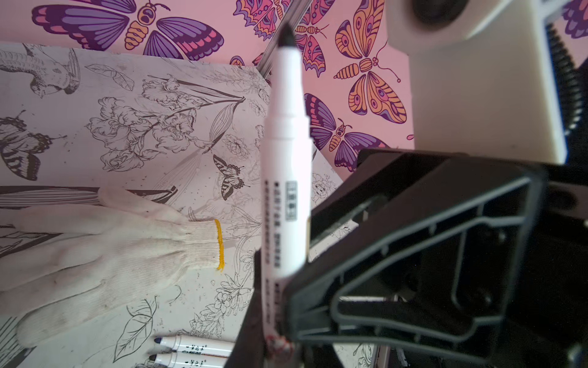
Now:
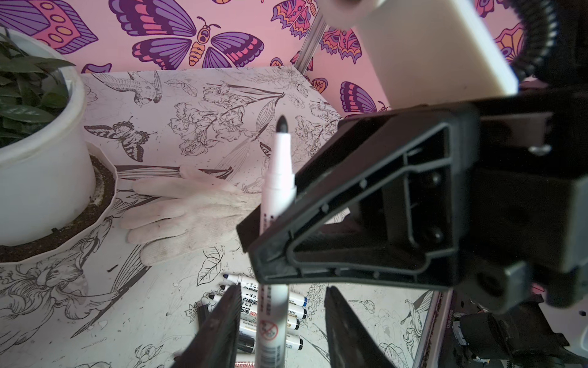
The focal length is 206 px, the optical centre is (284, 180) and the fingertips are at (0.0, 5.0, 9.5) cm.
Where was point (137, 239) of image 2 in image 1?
[12, 307]
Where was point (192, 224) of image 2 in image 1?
[113, 272]
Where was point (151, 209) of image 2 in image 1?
[44, 255]
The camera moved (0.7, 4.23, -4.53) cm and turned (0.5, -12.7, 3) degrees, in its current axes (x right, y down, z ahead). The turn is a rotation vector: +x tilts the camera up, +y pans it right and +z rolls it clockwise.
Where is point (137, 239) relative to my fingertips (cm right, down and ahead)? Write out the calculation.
In image 1: (12, 307)
Lens distortion: small
Without the rotation = (12, 307) rotated by (-0.5, 12.7, -3) degrees = (114, 293)
Disparity in y = 293 - 239 = 54 px
Pixels from centre = 293 - 180 = 113 px
Depth = (focal length × move down - pixels from centre × move ahead) / disparity = (206 × 4.23 - 113 × (-4.53)) / 54 = (871.38 - (-511.89)) / 54 = 1383.27 / 54 = 25.6 cm
Right of the camera ≈ -18.2 cm
Down from the camera ≈ 6.8 cm
Offset = (right, down, depth) - fingertips = (-18.2, 6.8, 25.6) - (0.0, 5.0, 9.5) = (-18.2, 1.8, 16.1) cm
If I closed now, would that point be between the fingertips? no
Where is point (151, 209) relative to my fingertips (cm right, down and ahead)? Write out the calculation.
In image 1: (44, 255)
Lens distortion: small
Without the rotation = (44, 255) rotated by (-0.5, 12.7, -3) degrees = (133, 252)
Disparity in y = 252 - 209 = 43 px
Pixels from centre = 252 - 180 = 72 px
Depth = (focal length × move down - pixels from centre × move ahead) / disparity = (206 × 4.23 - 72 × (-4.53)) / 43 = (871.38 - (-326.16)) / 43 = 1197.54 / 43 = 27.8 cm
Right of the camera ≈ -17.8 cm
Down from the camera ≈ 3.8 cm
Offset = (right, down, depth) - fingertips = (-17.8, 3.8, 27.8) - (0.0, 5.0, 9.5) = (-17.8, -1.2, 18.3) cm
If I closed now, would that point be between the fingertips? no
